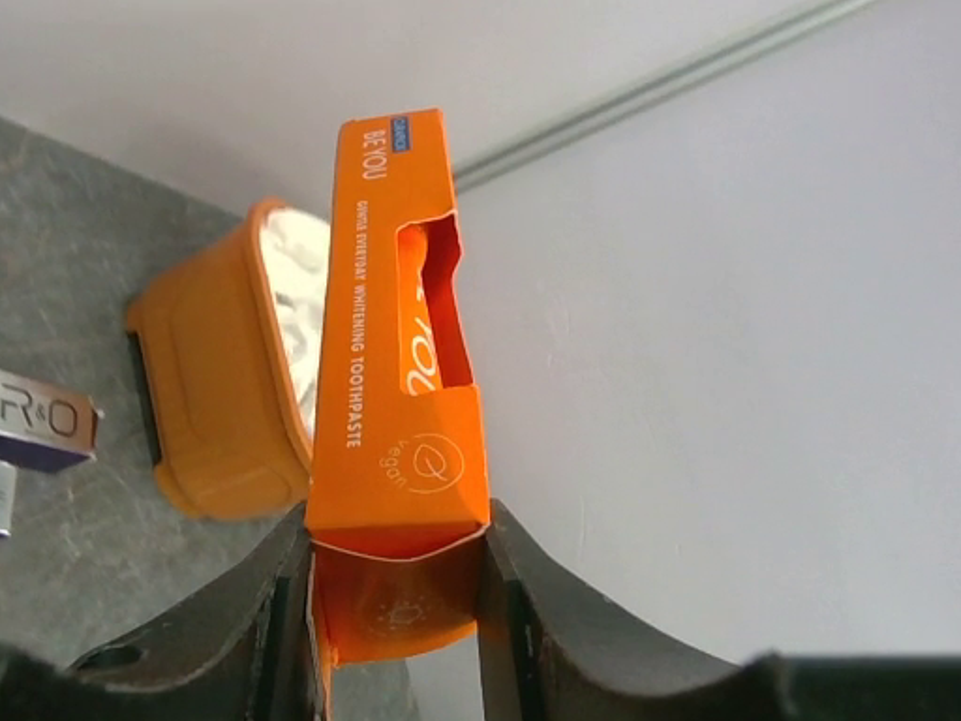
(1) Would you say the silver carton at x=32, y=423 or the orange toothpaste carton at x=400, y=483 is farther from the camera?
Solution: silver carton
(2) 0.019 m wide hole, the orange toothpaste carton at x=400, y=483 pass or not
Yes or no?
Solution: no
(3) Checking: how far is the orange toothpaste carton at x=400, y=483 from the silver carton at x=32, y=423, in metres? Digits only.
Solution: 0.45
